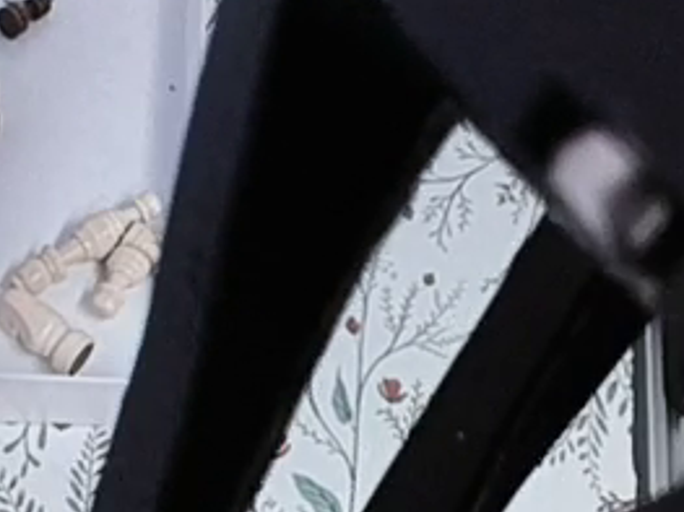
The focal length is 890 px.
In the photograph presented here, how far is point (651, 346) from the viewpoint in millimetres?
413

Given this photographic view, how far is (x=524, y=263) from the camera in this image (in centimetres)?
9.7

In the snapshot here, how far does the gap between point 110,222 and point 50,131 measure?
0.202 feet

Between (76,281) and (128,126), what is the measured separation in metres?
0.09

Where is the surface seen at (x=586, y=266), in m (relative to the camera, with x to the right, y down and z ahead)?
(0.026, 0.001, 0.092)

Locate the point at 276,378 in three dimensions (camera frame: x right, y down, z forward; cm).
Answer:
(-0.5, 0.9, 6.4)

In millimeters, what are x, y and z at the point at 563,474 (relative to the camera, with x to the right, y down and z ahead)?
(91, 91, 354)

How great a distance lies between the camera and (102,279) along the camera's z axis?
33.6cm

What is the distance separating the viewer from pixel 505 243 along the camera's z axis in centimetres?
42.0

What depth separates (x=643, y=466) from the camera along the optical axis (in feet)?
1.21

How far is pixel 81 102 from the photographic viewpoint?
385mm

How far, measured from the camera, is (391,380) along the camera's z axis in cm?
35.6

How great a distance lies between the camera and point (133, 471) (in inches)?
2.56

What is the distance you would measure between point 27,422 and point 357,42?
275 millimetres

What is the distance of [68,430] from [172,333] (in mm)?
260

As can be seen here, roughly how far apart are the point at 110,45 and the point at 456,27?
0.40 m

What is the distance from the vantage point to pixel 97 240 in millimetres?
335
